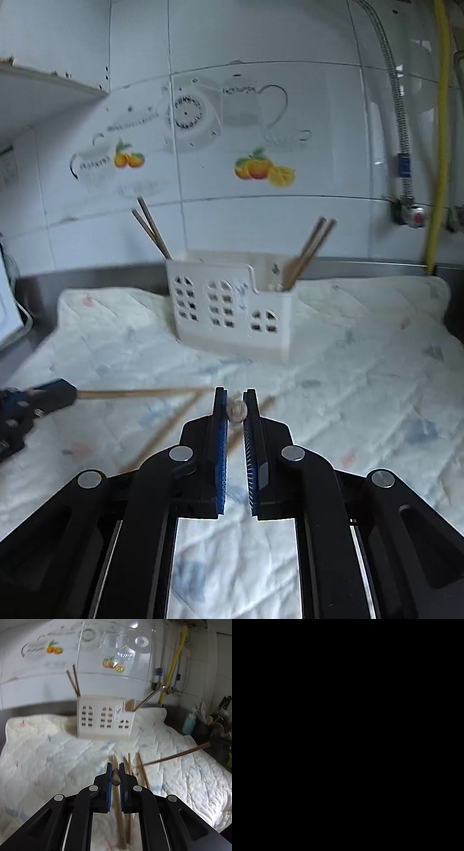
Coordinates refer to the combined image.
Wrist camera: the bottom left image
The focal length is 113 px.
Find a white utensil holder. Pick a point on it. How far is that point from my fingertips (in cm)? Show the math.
Where the fingertips would meet: at (116, 767), depth ≈ 13.1 cm
White utensil holder: at (105, 719), depth ≈ 35.3 cm
Ahead = object depth - fingertip depth = 35.3 - 13.1 = 22.2 cm
Right of the fingertips ≈ -3.5 cm
Down from the fingertips ≈ -9.3 cm
Total distance = sqrt(ahead^2 + right^2 + down^2) = sqrt(22.2^2 + (-3.5)^2 + (-9.3)^2) = 24.3 cm
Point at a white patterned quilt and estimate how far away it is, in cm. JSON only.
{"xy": [41, 758], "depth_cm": 25.8}
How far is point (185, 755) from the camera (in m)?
0.358
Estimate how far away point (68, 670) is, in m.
0.334
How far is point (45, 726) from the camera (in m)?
0.359
